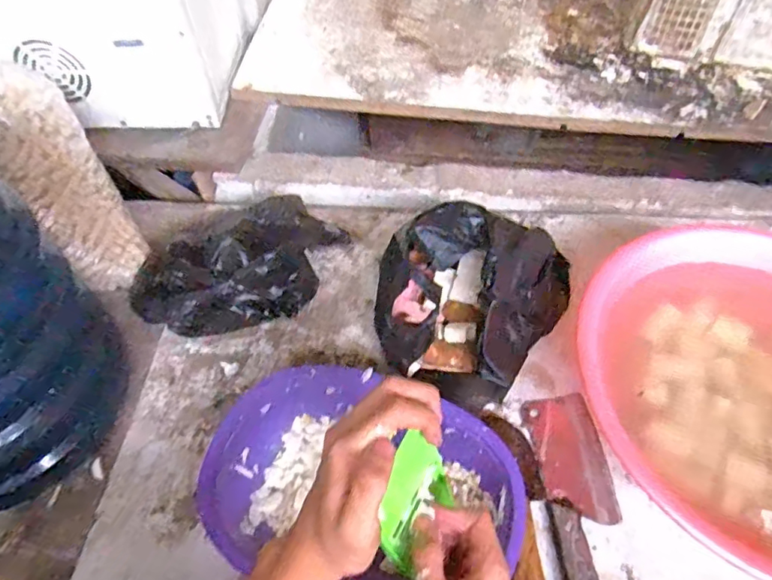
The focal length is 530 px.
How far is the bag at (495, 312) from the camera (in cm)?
65.2
